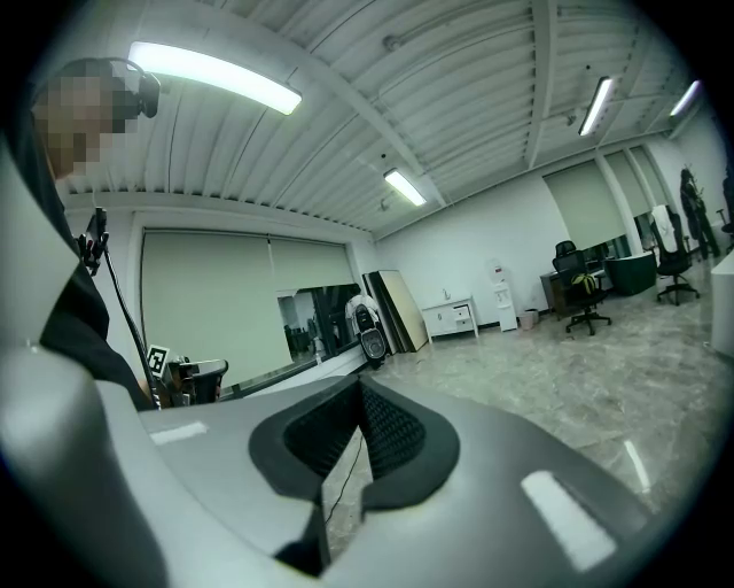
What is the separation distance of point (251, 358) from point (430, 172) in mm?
3962

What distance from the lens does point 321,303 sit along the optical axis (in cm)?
316.6

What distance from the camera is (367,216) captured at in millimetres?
3598

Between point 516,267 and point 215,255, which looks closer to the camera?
point 215,255

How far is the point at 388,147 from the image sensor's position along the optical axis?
1.837 metres

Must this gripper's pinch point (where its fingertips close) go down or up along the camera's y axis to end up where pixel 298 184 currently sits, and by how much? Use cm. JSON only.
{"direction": "up", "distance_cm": 153.6}

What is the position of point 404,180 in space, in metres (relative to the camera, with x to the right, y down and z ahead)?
(0.546, -1.444, 2.028)

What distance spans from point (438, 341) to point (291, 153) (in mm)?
4110

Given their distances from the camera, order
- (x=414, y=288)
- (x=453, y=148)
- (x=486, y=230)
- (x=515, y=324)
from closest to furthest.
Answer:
1. (x=453, y=148)
2. (x=515, y=324)
3. (x=486, y=230)
4. (x=414, y=288)

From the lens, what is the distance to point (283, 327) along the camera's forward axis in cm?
249.4

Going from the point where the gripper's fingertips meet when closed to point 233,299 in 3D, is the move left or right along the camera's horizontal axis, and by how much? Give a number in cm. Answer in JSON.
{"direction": "left", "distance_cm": 173.4}

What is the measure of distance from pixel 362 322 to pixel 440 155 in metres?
2.911

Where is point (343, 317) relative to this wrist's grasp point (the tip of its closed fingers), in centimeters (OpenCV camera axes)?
(-38.5, 49.0, 337.8)

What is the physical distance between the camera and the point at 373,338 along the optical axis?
9.041 ft

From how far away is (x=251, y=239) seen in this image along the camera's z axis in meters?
2.386

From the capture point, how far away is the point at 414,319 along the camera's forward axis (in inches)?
149.62

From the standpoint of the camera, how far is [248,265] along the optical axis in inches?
89.68

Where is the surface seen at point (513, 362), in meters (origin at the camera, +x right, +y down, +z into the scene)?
(1.824, 0.867, 1.627)

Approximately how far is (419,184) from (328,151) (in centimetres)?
180.5

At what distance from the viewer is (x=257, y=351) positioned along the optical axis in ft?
6.881

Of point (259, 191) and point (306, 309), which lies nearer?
point (259, 191)

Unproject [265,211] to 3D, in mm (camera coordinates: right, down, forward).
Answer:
(-1494, -1214, 2336)

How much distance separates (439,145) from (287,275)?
9.965 feet

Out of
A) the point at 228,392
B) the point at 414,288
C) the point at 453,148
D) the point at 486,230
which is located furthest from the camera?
the point at 414,288

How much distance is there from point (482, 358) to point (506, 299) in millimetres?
1339

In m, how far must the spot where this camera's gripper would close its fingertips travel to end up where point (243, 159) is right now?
2.391

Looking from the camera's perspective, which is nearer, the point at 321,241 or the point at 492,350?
the point at 492,350
